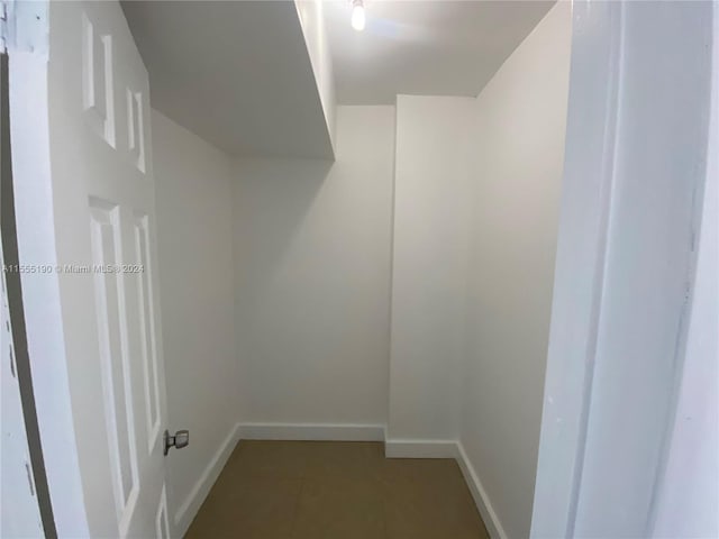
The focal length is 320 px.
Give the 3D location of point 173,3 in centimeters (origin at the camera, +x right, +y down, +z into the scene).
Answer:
(-43, -62, 75)

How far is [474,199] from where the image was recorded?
2088mm

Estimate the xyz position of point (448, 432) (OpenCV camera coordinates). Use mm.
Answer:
(640, 1171, 2301)

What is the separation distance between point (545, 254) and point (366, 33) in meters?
1.24

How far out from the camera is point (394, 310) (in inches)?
87.0

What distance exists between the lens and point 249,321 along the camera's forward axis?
242cm

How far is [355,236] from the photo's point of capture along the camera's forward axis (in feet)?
7.71

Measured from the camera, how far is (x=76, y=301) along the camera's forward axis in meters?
0.45

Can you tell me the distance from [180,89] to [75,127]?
0.91 meters

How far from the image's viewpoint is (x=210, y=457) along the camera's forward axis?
2.03 meters

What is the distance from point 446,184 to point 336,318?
123 cm

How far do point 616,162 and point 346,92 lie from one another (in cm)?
196

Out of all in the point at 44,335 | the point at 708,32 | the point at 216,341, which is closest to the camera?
the point at 708,32

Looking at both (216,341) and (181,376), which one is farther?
(216,341)

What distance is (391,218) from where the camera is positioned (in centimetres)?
232

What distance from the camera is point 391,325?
2.23 meters

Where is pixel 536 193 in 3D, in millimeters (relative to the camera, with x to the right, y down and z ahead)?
(744, -319, 1351)

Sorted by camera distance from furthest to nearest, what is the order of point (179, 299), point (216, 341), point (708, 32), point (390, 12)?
1. point (216, 341)
2. point (179, 299)
3. point (390, 12)
4. point (708, 32)

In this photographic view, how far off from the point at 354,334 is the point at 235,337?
898 mm

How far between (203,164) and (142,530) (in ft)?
5.80

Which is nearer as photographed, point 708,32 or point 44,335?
point 708,32

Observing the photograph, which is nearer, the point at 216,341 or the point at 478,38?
the point at 478,38

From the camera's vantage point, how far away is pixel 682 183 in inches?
14.0
